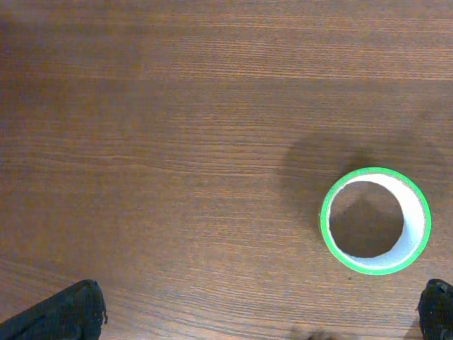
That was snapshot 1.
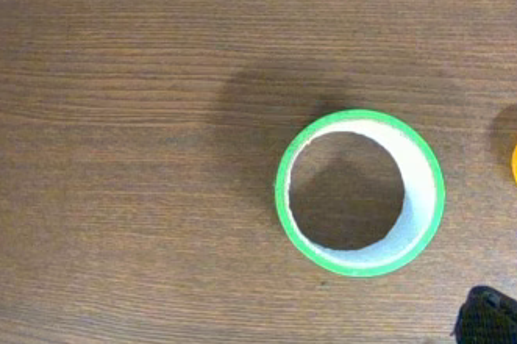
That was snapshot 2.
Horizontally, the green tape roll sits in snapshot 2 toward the right.
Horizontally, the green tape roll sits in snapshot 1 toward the right.
